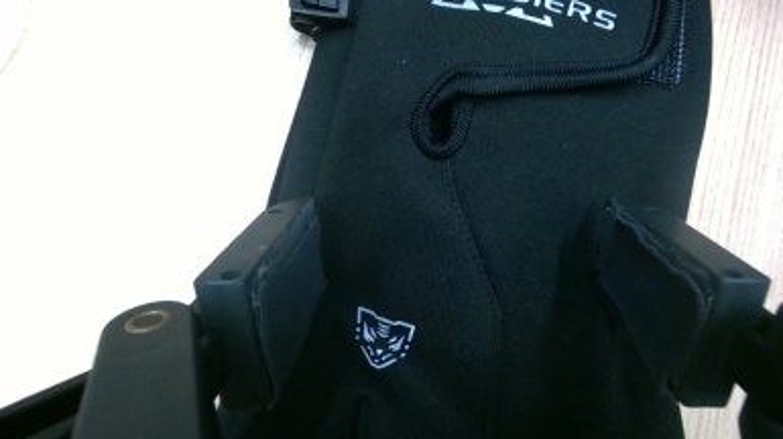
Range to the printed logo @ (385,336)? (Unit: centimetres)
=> 9.3 centimetres.
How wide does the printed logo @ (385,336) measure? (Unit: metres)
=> 0.011 metres.
